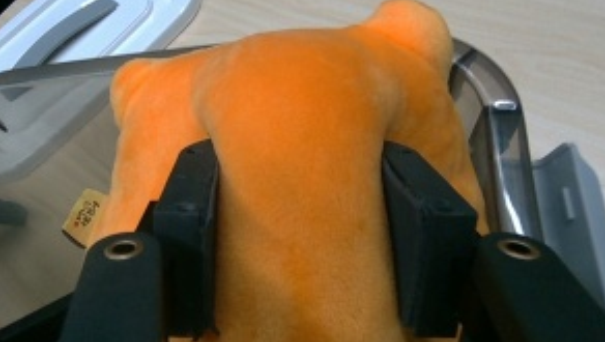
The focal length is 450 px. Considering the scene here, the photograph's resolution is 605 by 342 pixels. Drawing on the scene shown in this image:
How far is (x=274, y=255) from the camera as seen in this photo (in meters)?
0.081

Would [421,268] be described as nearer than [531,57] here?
Yes

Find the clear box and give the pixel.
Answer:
[25, 166]

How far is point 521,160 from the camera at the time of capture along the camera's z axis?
13.1cm

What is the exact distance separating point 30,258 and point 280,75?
29.0 centimetres

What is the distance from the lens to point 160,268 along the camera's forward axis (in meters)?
0.065

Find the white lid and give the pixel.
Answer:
[75, 21]

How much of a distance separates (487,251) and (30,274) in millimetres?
315

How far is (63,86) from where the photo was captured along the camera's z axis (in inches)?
7.46

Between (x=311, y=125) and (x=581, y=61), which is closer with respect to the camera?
(x=311, y=125)

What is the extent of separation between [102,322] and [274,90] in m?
0.055

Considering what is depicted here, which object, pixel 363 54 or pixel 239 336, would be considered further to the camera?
pixel 363 54

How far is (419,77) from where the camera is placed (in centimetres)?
12.1

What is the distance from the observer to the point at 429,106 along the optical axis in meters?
0.120

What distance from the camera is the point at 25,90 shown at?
0.631 ft

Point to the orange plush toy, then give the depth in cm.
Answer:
(305, 135), 8.8 cm

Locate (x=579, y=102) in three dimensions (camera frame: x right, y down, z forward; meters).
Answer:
(0.159, -0.040, 0.275)

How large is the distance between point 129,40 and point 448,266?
364mm

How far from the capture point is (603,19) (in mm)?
296

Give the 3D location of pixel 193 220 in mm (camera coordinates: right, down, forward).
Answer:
(-18, 8, 71)
